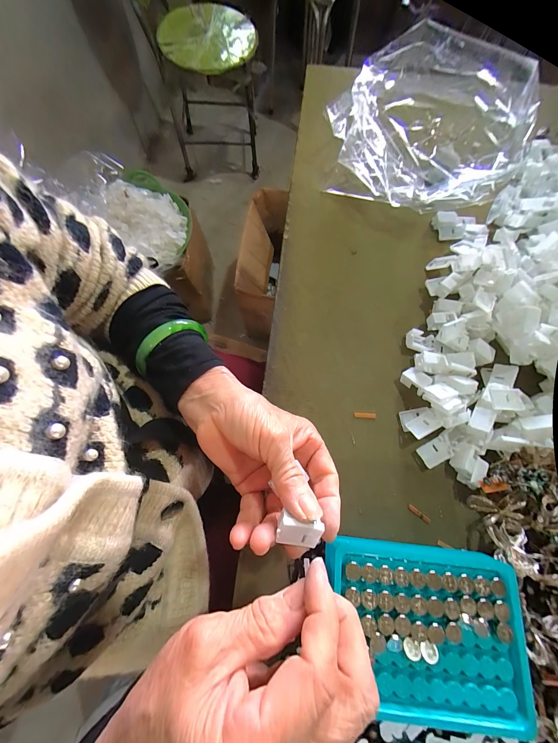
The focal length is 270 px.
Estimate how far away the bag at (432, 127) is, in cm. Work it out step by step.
Edge pixels: (325, 115), (536, 115)
Real size ~ 26.3 cm
Size in the image = 536 - 325 = 211 px
Depth = focal length * real size / size in the image = 270 * 26.3 / 211 = 33.7 cm
